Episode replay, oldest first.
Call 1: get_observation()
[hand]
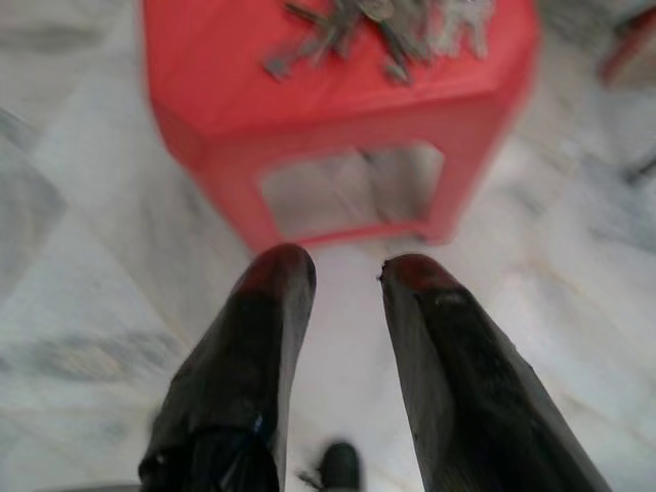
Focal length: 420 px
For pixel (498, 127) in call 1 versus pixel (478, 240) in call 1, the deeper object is pixel (478, 240) in call 1.
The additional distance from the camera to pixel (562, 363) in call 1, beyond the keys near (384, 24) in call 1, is 15.6in.
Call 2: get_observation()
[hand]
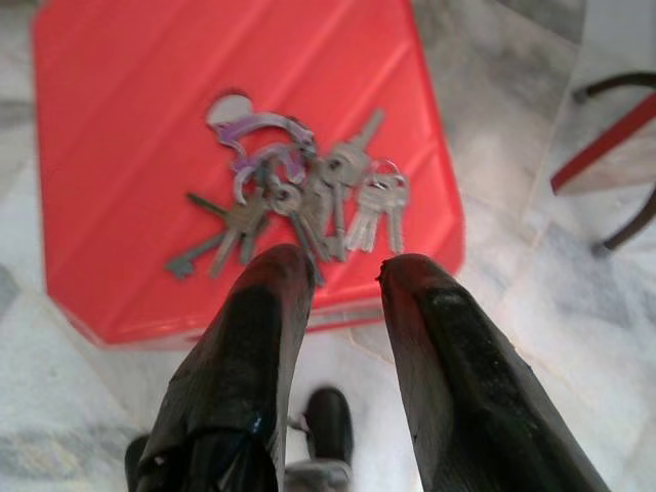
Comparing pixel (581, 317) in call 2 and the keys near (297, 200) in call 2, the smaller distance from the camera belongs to the keys near (297, 200) in call 2.
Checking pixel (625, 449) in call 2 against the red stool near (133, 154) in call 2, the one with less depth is the red stool near (133, 154) in call 2.
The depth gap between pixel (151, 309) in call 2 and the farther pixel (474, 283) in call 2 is 16.6in.
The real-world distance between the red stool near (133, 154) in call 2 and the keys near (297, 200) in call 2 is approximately 4.4in.
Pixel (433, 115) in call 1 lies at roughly 10.1in from the camera.
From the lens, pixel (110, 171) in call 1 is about 30.5in away.
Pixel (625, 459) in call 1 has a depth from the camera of 24.6in.
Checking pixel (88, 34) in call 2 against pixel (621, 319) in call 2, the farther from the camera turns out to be pixel (621, 319) in call 2.
